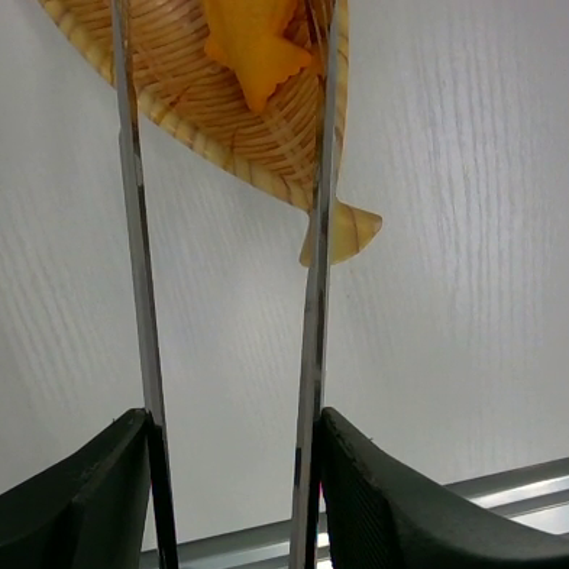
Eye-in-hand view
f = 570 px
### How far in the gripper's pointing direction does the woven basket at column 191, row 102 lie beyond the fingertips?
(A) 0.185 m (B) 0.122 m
B

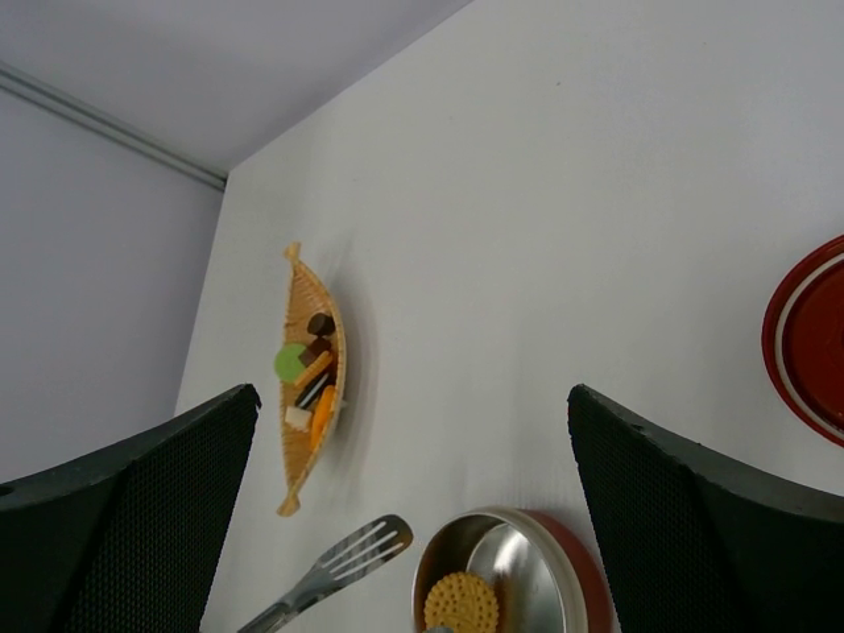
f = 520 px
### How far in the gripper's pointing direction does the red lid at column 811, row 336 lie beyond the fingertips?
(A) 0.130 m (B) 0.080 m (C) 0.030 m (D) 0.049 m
B

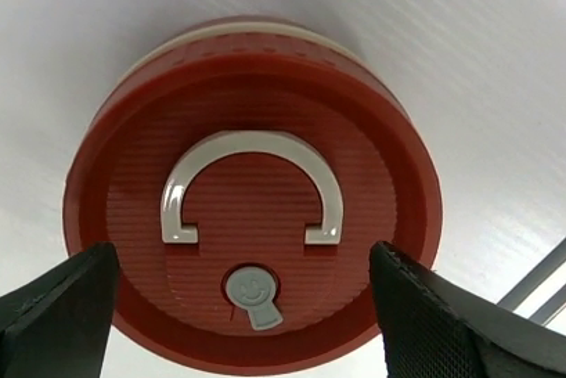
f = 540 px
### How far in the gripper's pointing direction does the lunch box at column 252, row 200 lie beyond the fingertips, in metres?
0.018 m

